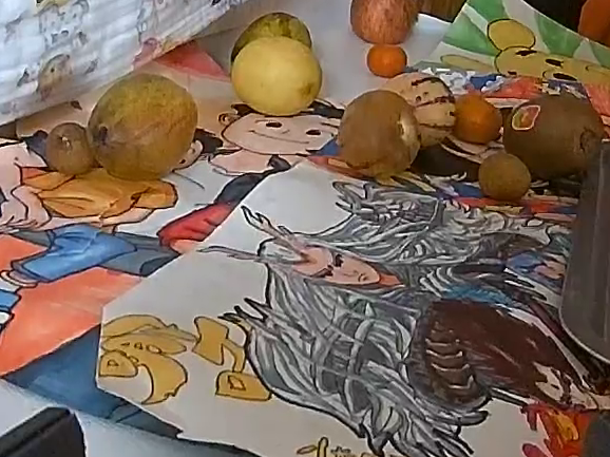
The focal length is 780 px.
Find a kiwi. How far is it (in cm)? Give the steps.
Location: (552, 130)
Endpoints: (502, 137), (605, 137)
Size in pixels = 605 - 502 = 103 px
True size ≈ 6.3 cm
Distance = focal length × true size / size in pixels = 780 × 6.3 / 103 = 47.7 cm
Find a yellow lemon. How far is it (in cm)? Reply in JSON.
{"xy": [278, 72], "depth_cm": 50.0}
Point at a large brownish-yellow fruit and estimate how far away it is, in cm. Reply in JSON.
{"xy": [140, 125], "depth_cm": 36.7}
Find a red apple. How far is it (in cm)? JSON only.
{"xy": [383, 8], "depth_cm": 75.0}
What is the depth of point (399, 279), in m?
0.334
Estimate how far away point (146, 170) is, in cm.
37.9
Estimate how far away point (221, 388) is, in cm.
23.1
